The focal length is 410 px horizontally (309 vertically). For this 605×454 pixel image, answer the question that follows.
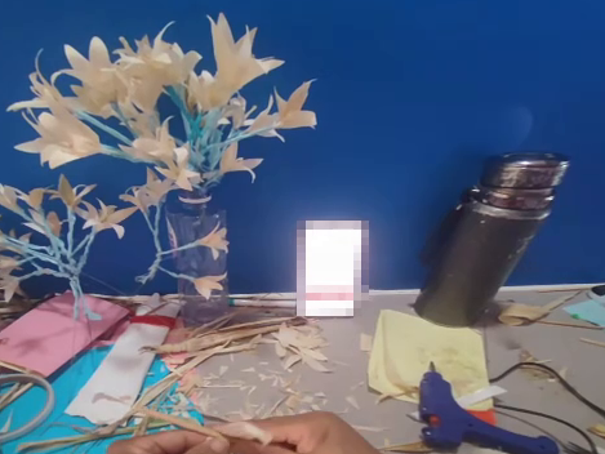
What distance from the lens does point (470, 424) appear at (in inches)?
13.84

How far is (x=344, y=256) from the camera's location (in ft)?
1.774

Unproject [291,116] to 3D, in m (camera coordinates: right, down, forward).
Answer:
(-0.012, -0.115, 0.363)

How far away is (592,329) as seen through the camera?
21.94 inches

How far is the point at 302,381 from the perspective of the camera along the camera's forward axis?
405 millimetres

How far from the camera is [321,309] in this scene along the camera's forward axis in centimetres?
51.8

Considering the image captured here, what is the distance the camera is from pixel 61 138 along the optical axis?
0.264m

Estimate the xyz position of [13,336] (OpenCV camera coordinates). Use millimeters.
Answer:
(-316, 155, 389)

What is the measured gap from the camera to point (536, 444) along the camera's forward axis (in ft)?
1.102

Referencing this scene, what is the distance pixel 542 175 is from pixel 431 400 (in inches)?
11.78

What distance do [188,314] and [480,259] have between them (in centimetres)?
35.8

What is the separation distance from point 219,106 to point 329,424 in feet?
1.021

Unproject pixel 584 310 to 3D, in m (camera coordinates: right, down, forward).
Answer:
(0.389, 0.158, 0.598)

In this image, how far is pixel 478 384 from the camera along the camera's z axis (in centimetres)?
42.5

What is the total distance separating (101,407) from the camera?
1.087ft

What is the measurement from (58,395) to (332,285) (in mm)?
354
